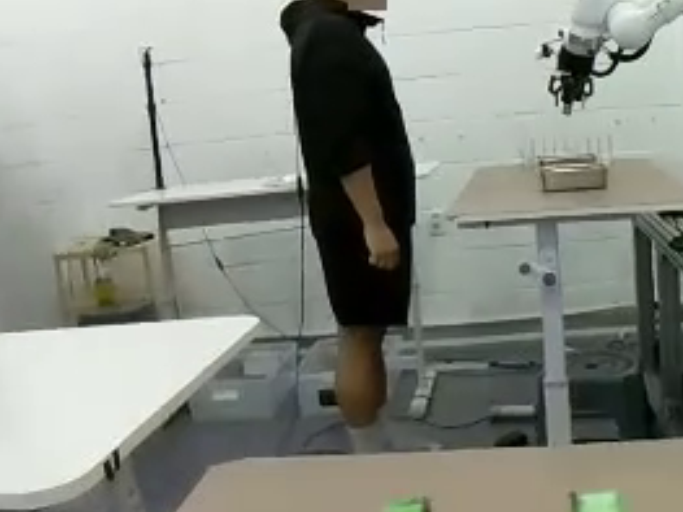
How long would a straight line from point x=24, y=196 to point x=107, y=87 be? Use m. A rough figure will do. Reply in plain English. Best guess: 0.7 metres.
Point x=180, y=440 vs point x=19, y=105, which is nearer the lens? Reply in plain English. Point x=180, y=440, it seems.
I want to know how far point x=107, y=87 is from the camera. Use m. A rough figure will do. Reply in plain English. About 4.3 metres from the camera.
Is point x=442, y=248 in excess of 1.8 metres from the lens? Yes
What's the depth of point x=24, y=196 in this frame? Use m. A rough figure will do. Reply in plain English. 4.5 metres from the camera.
